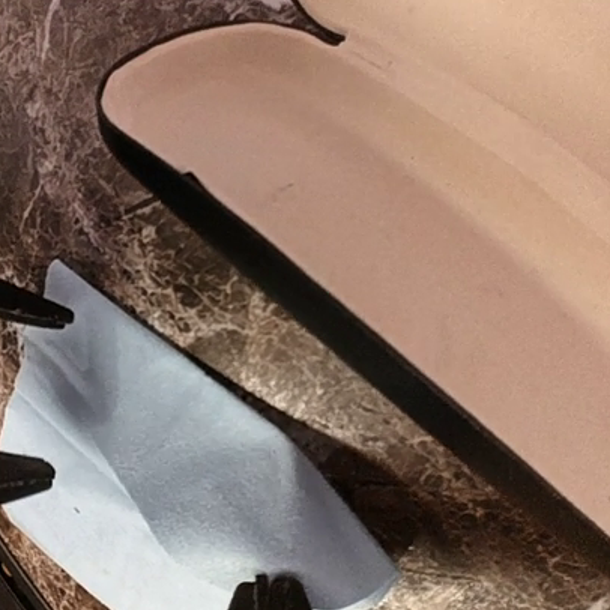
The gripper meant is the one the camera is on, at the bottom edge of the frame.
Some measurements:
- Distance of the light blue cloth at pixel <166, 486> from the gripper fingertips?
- approx. 43 millimeters
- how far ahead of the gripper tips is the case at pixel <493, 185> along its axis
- approx. 38 millimeters
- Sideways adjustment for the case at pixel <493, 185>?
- right by 46 millimeters
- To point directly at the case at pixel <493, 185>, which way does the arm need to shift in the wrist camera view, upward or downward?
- up
